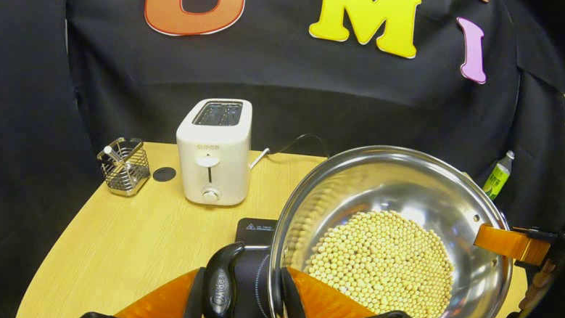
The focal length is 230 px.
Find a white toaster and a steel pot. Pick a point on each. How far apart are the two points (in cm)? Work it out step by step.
White toaster: pixel (214, 149), depth ≈ 34.9 cm
Steel pot: pixel (390, 197), depth ≈ 22.1 cm
Offset in the image plane ≈ 22.1 cm
Depth offset = 34.9 − 22.1 = 12.8 cm
Straight-line distance = √(offset in the image plane² + depth offset²) = √(22.1² + 12.8²) = 25.5 cm
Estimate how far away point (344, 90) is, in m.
0.562
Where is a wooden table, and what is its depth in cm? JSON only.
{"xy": [114, 255], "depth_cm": 30.8}
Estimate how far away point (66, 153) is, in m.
0.534
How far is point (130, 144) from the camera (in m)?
0.437
